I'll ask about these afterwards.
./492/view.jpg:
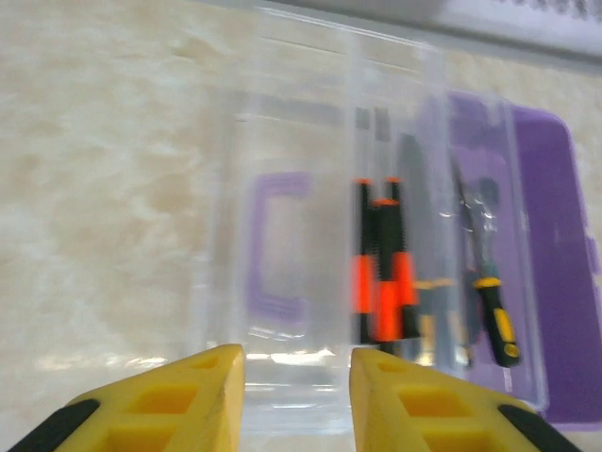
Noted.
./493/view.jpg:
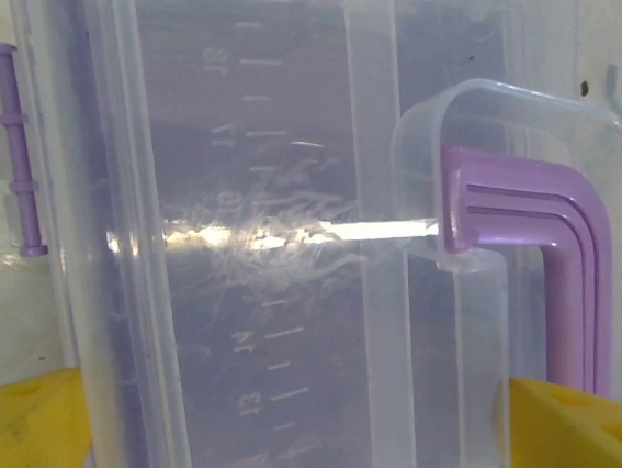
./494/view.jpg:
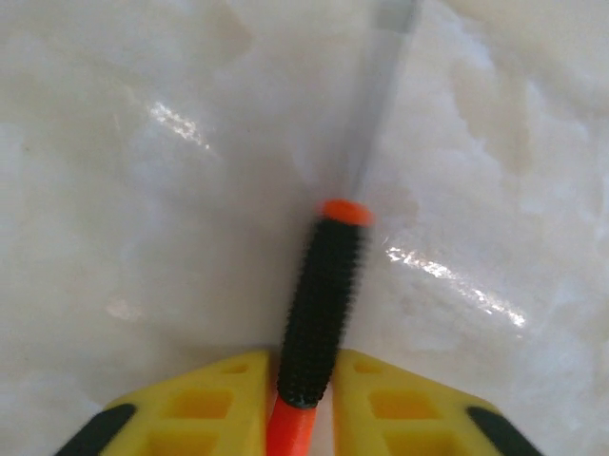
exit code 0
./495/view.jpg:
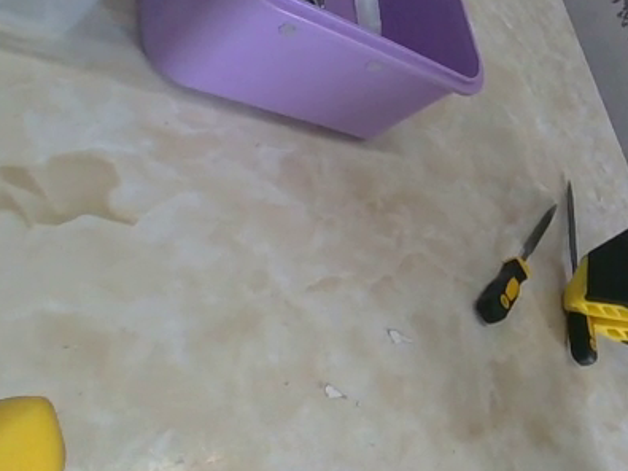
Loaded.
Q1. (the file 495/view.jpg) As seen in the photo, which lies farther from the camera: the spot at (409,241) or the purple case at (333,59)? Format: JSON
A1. {"value": "spot at (409,241)"}

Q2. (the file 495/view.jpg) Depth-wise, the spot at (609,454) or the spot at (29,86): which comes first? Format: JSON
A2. {"value": "spot at (29,86)"}

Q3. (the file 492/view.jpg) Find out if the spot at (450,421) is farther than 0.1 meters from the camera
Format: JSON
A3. {"value": false}

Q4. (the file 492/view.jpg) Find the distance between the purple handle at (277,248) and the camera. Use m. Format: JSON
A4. {"value_m": 0.319}

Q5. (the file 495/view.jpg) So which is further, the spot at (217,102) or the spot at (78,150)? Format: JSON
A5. {"value": "spot at (217,102)"}

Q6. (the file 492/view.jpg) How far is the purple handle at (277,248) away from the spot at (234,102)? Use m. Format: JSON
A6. {"value_m": 0.142}

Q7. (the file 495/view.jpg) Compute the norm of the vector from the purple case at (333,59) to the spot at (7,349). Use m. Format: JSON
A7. {"value_m": 0.154}

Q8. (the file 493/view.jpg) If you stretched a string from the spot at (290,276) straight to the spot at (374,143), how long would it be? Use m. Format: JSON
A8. {"value_m": 0.078}

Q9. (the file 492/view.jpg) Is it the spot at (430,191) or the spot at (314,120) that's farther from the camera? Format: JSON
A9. {"value": "spot at (314,120)"}

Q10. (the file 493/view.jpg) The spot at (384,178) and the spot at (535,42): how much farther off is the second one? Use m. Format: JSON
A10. {"value_m": 0.041}

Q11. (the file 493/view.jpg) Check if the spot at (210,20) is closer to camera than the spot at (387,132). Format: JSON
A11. {"value": true}

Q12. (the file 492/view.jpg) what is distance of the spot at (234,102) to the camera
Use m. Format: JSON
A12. {"value_m": 0.343}

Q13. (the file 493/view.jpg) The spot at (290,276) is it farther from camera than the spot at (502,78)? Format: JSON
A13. {"value": false}

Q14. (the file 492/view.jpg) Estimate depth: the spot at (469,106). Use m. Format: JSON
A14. {"value_m": 0.325}

